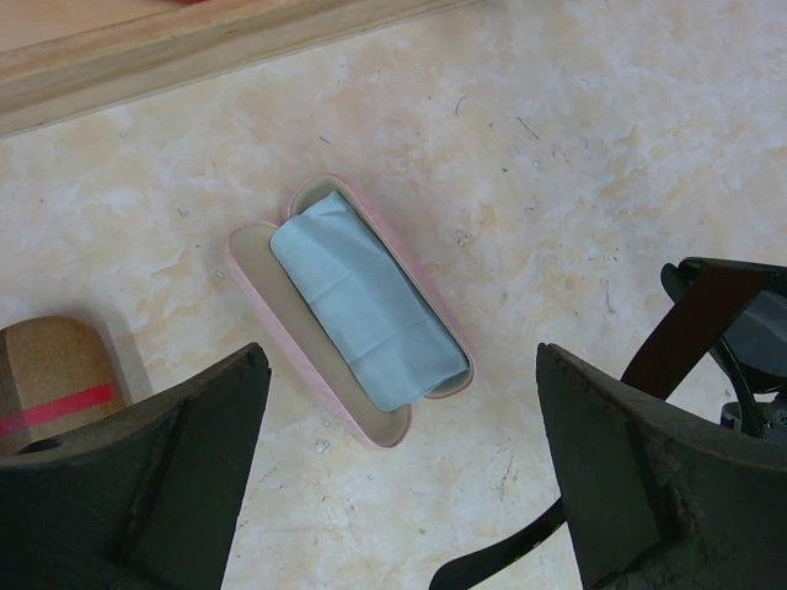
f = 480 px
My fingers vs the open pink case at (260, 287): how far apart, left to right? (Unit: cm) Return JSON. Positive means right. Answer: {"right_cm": -8.1}
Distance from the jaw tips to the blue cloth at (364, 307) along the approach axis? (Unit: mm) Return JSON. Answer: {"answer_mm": 113}
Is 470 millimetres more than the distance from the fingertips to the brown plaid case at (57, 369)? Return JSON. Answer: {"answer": true}
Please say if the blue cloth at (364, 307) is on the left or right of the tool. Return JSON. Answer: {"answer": "left"}
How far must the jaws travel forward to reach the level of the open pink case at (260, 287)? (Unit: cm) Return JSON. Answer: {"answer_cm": 9.6}
